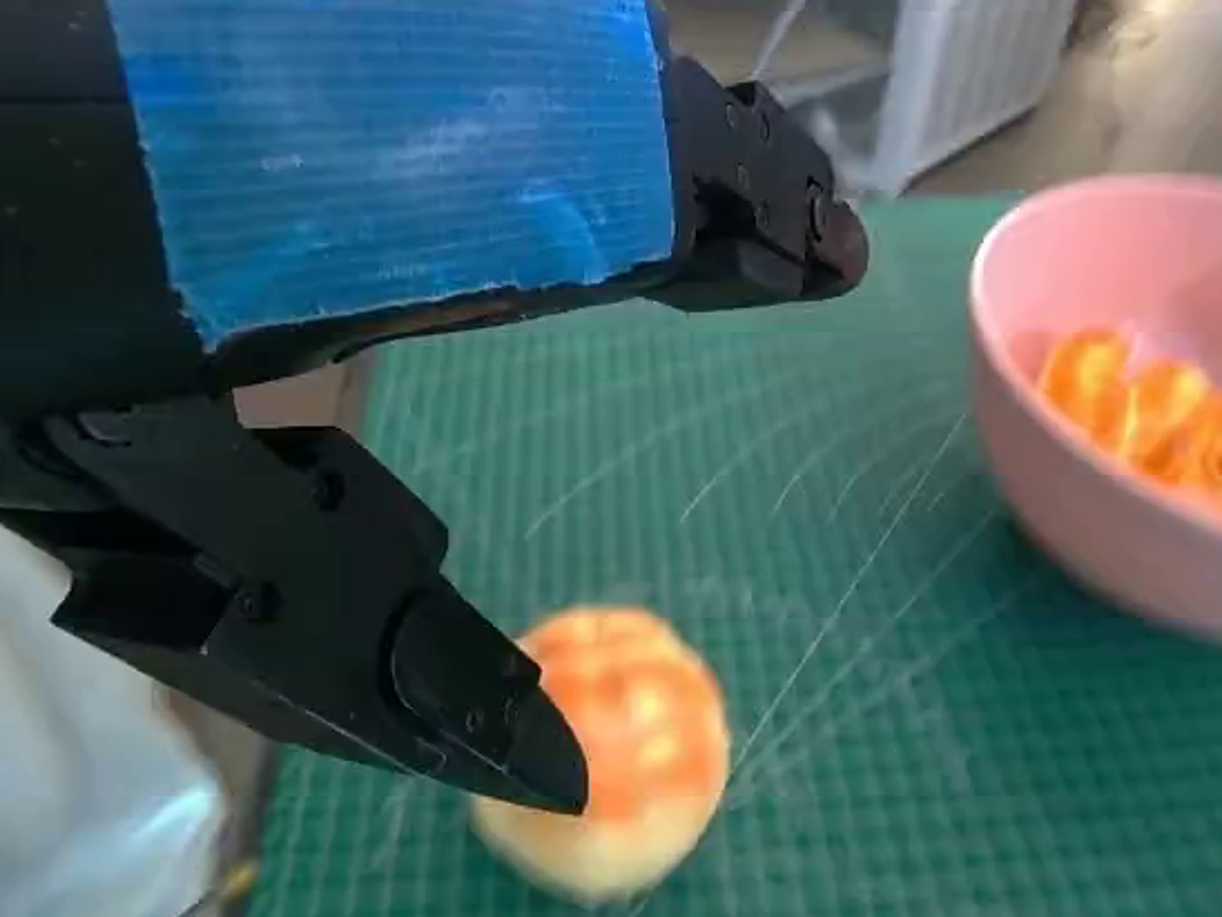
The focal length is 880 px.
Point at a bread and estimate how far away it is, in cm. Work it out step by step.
Pixel: (638, 695)
Edges: (569, 899), (651, 613)
Apparent span = sqrt((651 - 569)**2 + (899 - 613)**2) = 298 px
Real span ~ 8.0 cm
Depth = focal length * real span / apparent span = 880 * 8.0 / 298 = 23.6 cm
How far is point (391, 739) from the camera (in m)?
0.087
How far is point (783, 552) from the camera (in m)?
0.329
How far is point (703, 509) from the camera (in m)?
0.344
